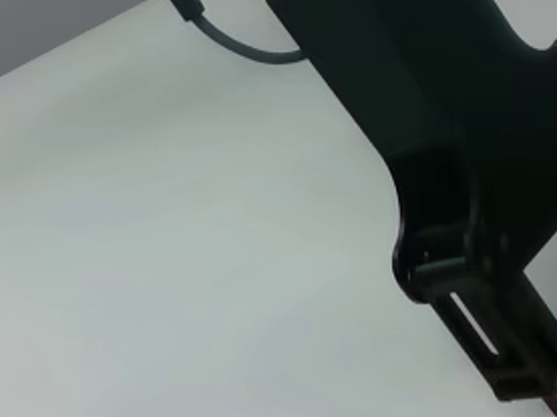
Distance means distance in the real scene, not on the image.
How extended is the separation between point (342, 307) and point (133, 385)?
80 mm

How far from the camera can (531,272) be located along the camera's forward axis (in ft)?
1.308

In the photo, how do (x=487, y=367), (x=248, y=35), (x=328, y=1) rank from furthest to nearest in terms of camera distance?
(x=248, y=35) > (x=487, y=367) > (x=328, y=1)

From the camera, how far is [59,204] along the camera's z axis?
0.559 m

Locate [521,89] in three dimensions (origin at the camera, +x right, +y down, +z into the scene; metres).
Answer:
(0.060, -0.029, 0.304)

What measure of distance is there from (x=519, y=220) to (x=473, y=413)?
0.079 metres

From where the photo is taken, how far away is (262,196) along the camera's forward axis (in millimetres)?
498

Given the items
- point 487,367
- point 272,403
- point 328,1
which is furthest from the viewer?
point 272,403

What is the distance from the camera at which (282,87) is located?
56.6 centimetres

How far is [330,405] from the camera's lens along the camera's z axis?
383 millimetres

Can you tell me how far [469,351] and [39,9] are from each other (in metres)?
0.580

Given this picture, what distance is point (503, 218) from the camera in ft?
0.982

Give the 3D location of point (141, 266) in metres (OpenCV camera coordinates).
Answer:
(-0.055, 0.024, 0.491)

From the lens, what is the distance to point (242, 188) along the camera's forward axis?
50.8 centimetres

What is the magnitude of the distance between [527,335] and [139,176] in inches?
10.83

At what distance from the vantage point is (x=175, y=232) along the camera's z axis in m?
0.500

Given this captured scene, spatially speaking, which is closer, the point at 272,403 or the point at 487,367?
the point at 487,367

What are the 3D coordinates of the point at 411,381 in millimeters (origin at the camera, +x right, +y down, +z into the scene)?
(41, 54, 378)

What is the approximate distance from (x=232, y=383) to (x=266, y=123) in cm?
16.6

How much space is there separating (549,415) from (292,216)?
6.21 inches

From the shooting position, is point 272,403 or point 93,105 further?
point 93,105

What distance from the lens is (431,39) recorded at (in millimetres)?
285

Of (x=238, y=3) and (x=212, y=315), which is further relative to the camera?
(x=238, y=3)
